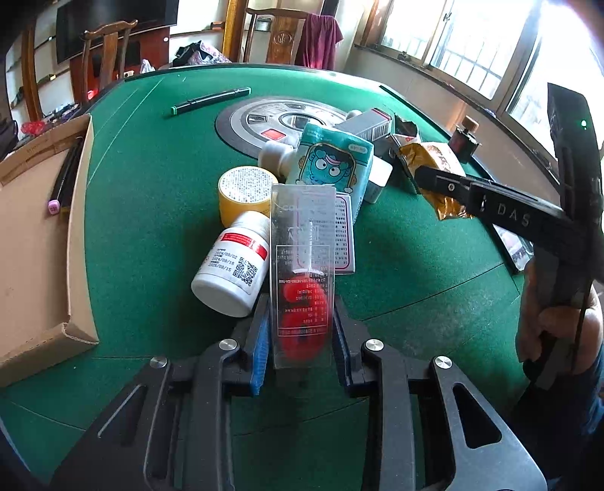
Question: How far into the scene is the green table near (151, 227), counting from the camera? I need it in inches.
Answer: About 5.9 in.

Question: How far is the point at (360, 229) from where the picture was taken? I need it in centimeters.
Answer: About 18.8 cm.

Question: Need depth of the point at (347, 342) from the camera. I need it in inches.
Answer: About 3.2 in.

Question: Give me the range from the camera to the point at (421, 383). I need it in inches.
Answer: About 2.5 in.

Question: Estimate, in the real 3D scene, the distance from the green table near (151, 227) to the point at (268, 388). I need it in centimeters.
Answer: About 13.9 cm.

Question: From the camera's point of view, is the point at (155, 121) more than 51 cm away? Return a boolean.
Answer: False

